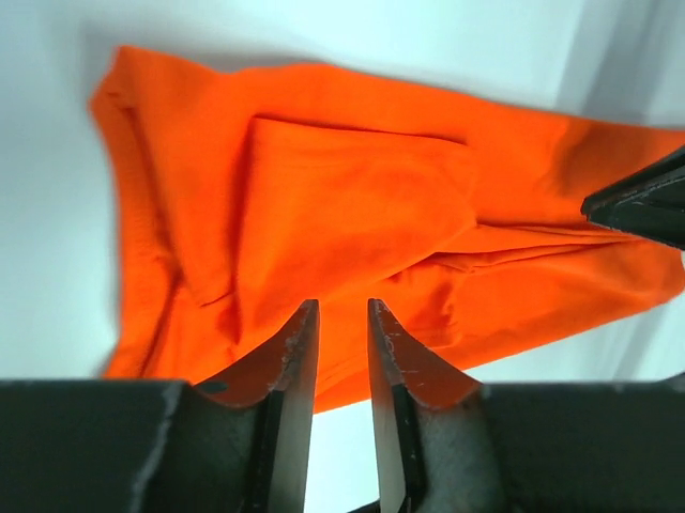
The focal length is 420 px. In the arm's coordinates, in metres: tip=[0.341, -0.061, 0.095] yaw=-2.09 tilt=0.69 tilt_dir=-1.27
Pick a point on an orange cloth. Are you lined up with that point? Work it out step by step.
Orange cloth: at (276, 187)
Where the gripper would land if it went straight down: (272, 241)
Error right in the image ≈ 0.004 m
Error up in the image ≈ 0.027 m
Image right, in the arm's axes = (cos(yaw), sin(yaw)) = (cos(-2.09), sin(-2.09)) = (-0.496, -0.868)
Image up, in the arm's axes = (-sin(yaw), cos(yaw)) = (0.868, -0.496)
Move = error right × image right + error up × image up = 0.004 × (-0.496, -0.868) + 0.027 × (0.868, -0.496) = (0.021, -0.017) m
Goal = tip + move = (0.341, -0.061) + (0.021, -0.017) = (0.362, -0.078) m
Length of the move = √(0.021² + (-0.017)²) = 0.027 m
Lined up (within 0.02 m)? 0.027 ≥ 0.02, so no
